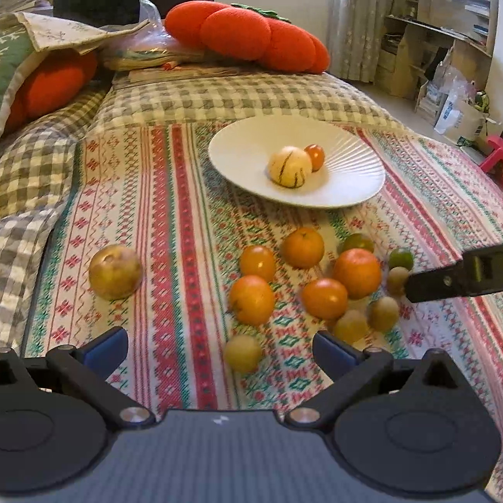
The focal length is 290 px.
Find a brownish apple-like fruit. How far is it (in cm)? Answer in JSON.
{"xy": [115, 271], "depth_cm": 22.7}
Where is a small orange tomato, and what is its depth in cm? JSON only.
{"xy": [315, 156], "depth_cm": 33.2}
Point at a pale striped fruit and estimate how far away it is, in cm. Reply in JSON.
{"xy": [287, 167], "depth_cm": 30.2}
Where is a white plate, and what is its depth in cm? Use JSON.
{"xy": [248, 154], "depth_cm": 34.7}
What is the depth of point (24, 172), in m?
0.302
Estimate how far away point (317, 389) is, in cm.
19.2
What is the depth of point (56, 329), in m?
0.228
